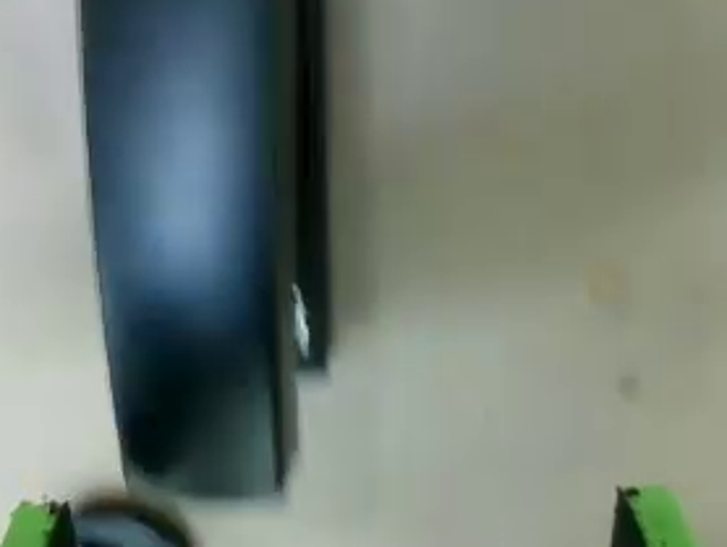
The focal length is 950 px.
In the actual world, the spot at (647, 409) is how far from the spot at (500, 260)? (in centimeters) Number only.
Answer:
5
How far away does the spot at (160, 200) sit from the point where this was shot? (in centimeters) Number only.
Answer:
13
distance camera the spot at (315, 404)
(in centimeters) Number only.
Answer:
20
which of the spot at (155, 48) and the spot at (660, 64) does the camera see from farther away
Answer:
spot at (660, 64)
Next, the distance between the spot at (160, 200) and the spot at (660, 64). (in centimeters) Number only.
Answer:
9
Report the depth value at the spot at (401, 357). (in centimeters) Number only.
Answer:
20
